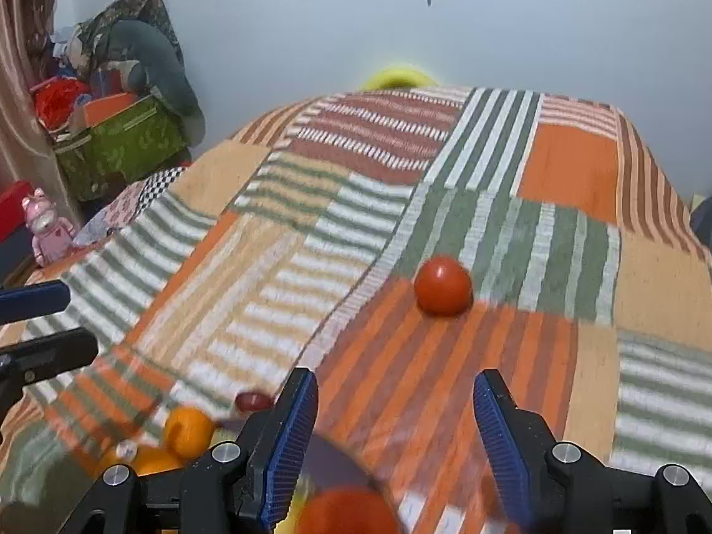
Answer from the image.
Which side should I shove the small dark reddish fruit @ (249, 400) from, left or right, so it slides out of the frame across the more distant side edge?
Answer:
left
To bring the red tomato @ (443, 287) toward the small dark reddish fruit @ (249, 400), should the gripper drag it rightward in the image?
Answer:
no
To drag a selection box from the center of the small dark reddish fruit @ (249, 400) to the center of the red tomato @ (443, 287) in top-origin pixel coordinates, would the y displacement be positive or negative?
Answer:
negative
